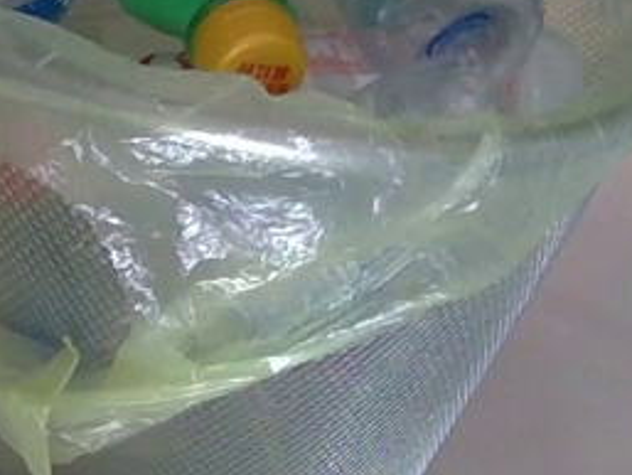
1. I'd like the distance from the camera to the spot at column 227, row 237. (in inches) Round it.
8 in or so.
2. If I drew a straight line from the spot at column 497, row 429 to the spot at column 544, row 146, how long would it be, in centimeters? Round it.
Just about 34 cm.
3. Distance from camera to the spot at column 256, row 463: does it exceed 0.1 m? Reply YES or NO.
YES
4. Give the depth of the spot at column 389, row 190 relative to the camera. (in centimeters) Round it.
Roughly 21 cm.
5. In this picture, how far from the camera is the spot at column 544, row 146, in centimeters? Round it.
22 cm from the camera.
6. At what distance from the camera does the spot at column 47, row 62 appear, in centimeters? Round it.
Roughly 19 cm from the viewpoint.
